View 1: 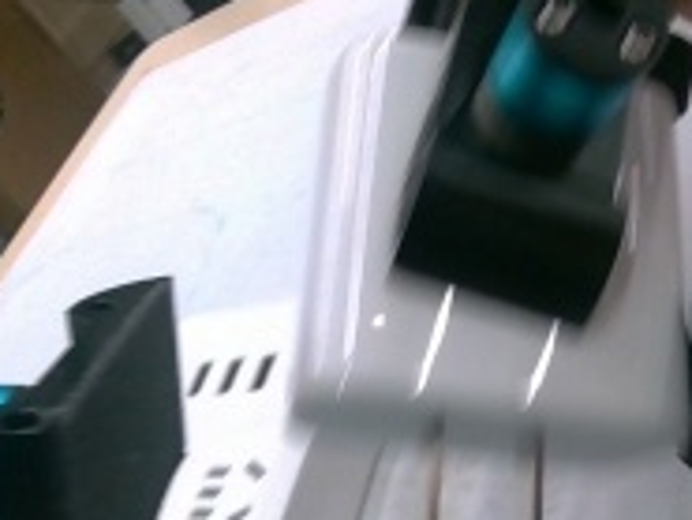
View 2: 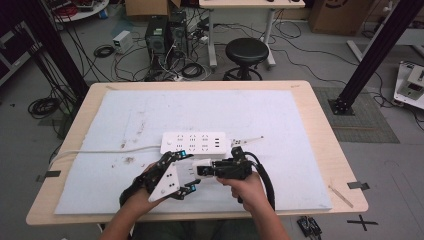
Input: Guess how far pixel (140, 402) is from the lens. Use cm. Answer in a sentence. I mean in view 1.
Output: Along the camera's viewing axis, pixel (140, 402) is 9.6 cm out.
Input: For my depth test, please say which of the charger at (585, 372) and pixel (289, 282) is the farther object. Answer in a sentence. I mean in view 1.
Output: When the charger at (585, 372) and pixel (289, 282) are compared by camera distance, the farther is pixel (289, 282).
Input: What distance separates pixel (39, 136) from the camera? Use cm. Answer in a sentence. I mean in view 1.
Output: The distance between the camera and pixel (39, 136) comes out to 259.7 cm.
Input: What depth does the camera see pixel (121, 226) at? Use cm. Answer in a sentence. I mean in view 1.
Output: Relative to the camera, pixel (121, 226) sits at a depth of 46.2 cm.
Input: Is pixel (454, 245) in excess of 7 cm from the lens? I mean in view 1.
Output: yes
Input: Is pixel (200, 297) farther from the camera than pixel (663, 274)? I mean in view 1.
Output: yes
